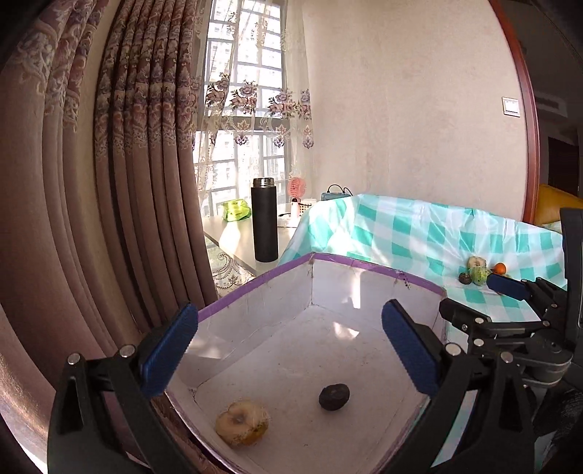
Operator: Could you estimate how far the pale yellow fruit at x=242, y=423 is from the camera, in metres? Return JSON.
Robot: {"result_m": 0.178}
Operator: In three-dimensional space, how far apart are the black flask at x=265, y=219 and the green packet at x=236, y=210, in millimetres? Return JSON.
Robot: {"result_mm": 501}
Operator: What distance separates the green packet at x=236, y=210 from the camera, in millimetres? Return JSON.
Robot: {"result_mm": 1022}
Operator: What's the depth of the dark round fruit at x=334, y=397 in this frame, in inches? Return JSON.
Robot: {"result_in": 8.7}
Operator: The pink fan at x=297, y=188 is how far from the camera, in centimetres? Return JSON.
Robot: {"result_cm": 94.6}
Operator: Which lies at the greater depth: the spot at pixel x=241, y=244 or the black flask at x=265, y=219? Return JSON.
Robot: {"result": "spot at pixel x=241, y=244"}
